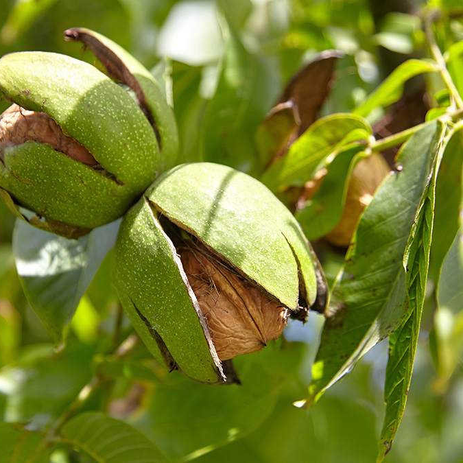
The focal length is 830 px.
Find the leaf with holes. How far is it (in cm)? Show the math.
Position in the image: (373, 269)
Edges: (309, 405), (433, 123)
Size in the image = sqrt((433 - 309)^2 + (405 - 123)^2) = 308 px
Real size ≈ 7.2 cm
Distance = focal length * real size / size in the image = 830 * 7.2 / 308 = 19.4 cm
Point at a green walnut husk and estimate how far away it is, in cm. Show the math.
Position in the image: (212, 269)
Edges: (184, 164), (236, 381)
Size in the image = sqrt((236 - 184)^2 + (381 - 164)^2) = 223 px
Real size ≈ 5.1 cm
Distance = focal length * real size / size in the image = 830 * 5.1 / 223 = 19.0 cm
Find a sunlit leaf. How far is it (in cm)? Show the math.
Position in the image: (414, 302)
Edges: (380, 459), (446, 126)
Size in the image = sqrt((446 - 380)^2 + (459 - 126)^2) = 339 px
Real size ≈ 7.5 cm
Distance = focal length * real size / size in the image = 830 * 7.5 / 339 = 18.4 cm
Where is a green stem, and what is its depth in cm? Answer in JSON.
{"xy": [416, 128], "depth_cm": 20.5}
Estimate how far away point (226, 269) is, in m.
0.192
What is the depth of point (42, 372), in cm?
25.8
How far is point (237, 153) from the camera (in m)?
0.243
